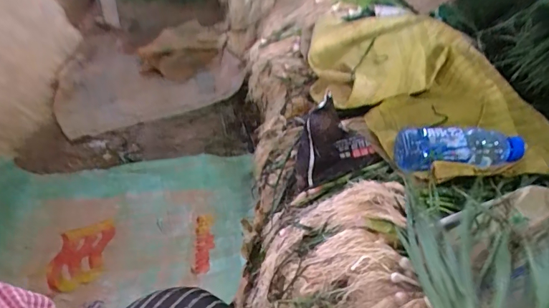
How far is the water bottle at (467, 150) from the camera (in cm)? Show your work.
Endpoints: (393, 150), (525, 146)
Physical size ≈ 23.2 cm
Size in pixels = √((525 − 393)² + (150 − 146)²) = 132 px
Focal length ≈ 410 px
Distance from the camera = focal length × physical size / size in pixels = 410 × 23.2 / 132 = 72.1 cm
